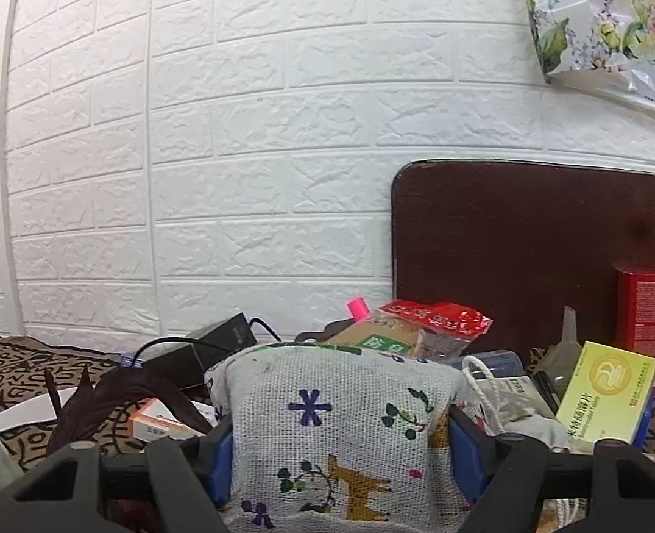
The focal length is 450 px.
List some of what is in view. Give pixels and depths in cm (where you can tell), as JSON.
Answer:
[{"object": "yellow medicine box", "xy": [607, 393], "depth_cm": 24.2}, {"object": "printed cloth pouch", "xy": [339, 442]}]

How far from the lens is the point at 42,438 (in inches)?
12.43

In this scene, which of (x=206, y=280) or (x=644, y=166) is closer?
(x=644, y=166)

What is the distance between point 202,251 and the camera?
0.47 metres

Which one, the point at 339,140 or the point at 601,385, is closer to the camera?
the point at 601,385

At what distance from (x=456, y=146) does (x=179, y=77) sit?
0.30m

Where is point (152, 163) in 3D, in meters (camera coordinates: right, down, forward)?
(-0.195, -0.118, 0.471)

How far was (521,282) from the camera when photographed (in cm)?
38.7

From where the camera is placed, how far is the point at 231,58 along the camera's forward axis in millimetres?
433

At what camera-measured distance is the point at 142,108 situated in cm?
46.4

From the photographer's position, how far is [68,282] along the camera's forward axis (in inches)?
20.78

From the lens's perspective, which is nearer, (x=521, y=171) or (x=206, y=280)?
(x=521, y=171)

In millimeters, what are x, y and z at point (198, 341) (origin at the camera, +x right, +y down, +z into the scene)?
(-118, 67, 398)

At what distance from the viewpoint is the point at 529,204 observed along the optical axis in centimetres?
37.6

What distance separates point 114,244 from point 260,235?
19.2 centimetres

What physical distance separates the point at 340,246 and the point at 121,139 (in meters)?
0.29

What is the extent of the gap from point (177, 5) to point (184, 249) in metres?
0.28

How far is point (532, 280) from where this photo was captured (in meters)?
0.38
